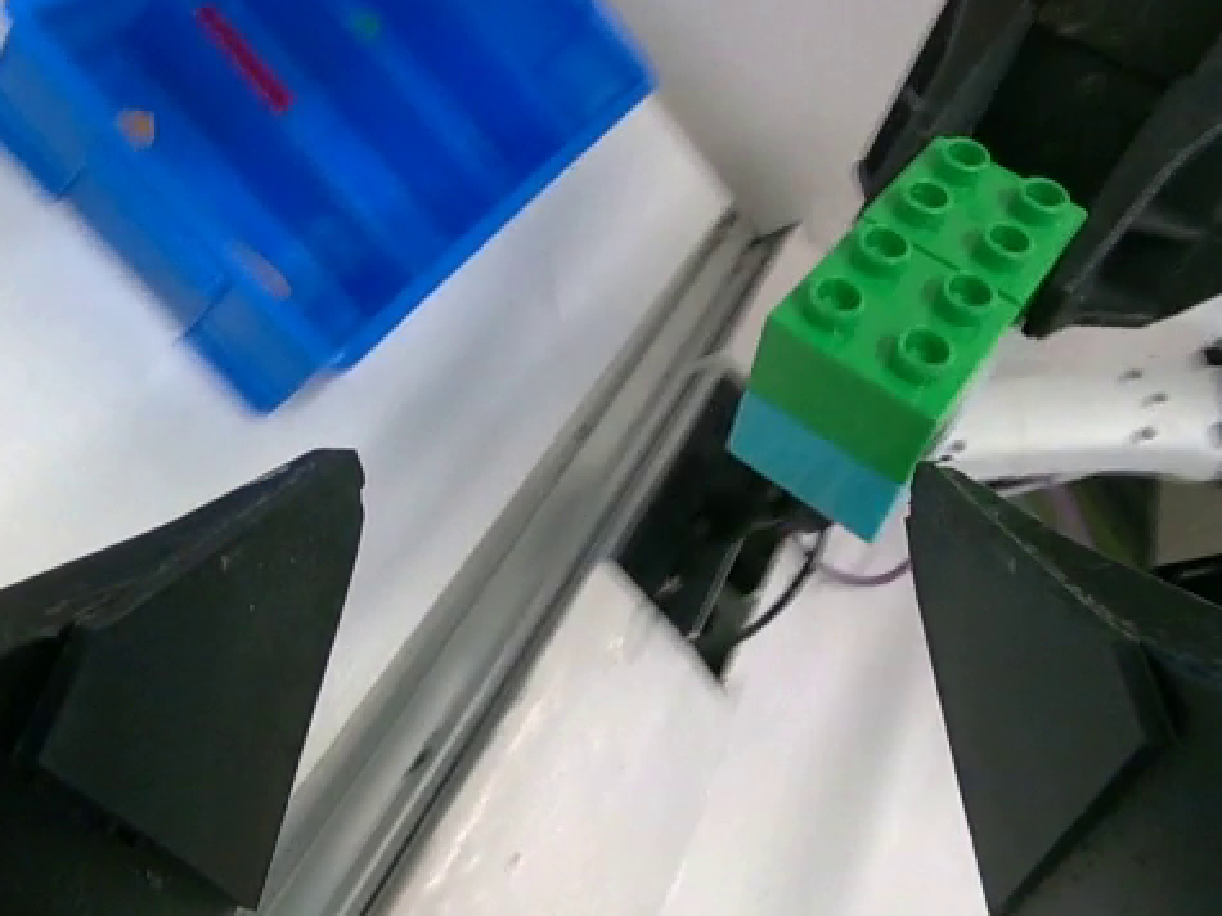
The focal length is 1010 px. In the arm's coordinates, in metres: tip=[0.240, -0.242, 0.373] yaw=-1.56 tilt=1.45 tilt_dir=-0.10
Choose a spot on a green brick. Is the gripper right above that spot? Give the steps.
Green brick: at (878, 343)
Where the gripper would land: (3, 752)
Offset right in the image ≈ 0.023 m
Offset up in the image ≈ 0.020 m
Image right, in the arm's axes = (cos(yaw), sin(yaw)) = (cos(-1.56), sin(-1.56)) = (0.011, -1.000)
Image up, in the arm's axes = (-sin(yaw), cos(yaw)) = (1.000, 0.011)
Move = offset right × image right + offset up × image up = 0.023 × (0.011, -1.000) + 0.020 × (1.000, 0.011) = (0.020, -0.023) m
Goal = tip + move = (0.240, -0.242) + (0.020, -0.023) = (0.260, -0.265) m
Distance to move = √(0.020² + (-0.023)²) = 0.030 m
Lined up (within 0.02 m)? 0.030 ≥ 0.02, so no
